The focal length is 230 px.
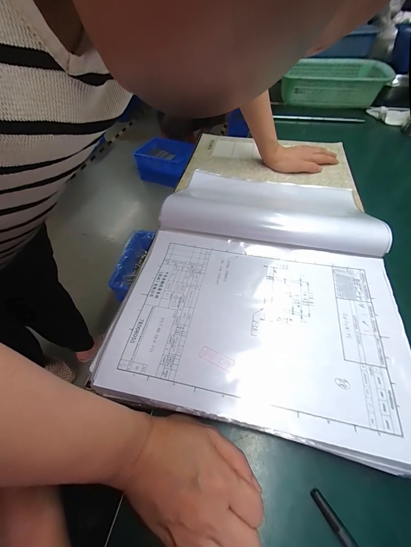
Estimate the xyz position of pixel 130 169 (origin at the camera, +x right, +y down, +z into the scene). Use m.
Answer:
(-0.601, -0.839, 1.857)

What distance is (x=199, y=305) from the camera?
0.27m

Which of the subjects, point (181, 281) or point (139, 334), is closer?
point (139, 334)

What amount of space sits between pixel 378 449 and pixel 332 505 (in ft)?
0.20

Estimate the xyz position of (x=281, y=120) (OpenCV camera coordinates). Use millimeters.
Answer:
(207, -417, 627)

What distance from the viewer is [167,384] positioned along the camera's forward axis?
0.22m

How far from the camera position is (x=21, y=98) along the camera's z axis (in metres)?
0.15

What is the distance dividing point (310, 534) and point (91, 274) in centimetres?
135.4

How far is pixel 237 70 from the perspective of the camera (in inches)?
5.97

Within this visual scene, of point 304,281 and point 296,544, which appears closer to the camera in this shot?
point 296,544

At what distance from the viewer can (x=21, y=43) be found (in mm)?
144

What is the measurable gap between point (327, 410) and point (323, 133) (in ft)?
2.28

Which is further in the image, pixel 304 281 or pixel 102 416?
pixel 304 281

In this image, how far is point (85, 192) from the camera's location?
5.392 feet

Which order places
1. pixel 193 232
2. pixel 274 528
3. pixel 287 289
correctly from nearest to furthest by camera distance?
1. pixel 274 528
2. pixel 287 289
3. pixel 193 232

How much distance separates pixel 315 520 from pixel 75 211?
1.74m

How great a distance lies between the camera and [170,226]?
344 mm

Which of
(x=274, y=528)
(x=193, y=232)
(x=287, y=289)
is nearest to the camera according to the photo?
(x=274, y=528)

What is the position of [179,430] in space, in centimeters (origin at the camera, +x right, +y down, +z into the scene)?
(-2.2, 13.3, 19.5)

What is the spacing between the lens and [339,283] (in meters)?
0.28

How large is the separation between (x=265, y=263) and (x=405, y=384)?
0.598 feet

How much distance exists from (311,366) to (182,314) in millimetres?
143

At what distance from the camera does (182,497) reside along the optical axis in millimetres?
167
